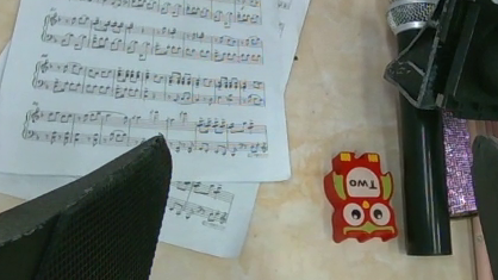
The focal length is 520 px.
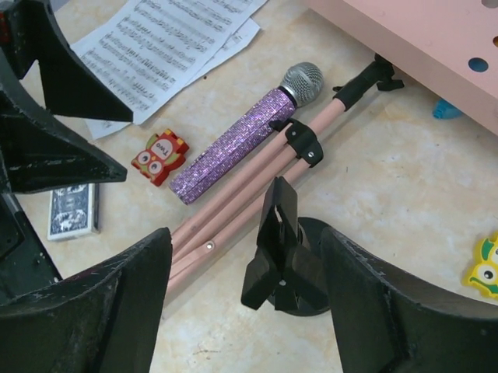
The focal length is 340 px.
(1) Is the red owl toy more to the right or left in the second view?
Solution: left
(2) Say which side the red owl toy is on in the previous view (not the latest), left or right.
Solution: right
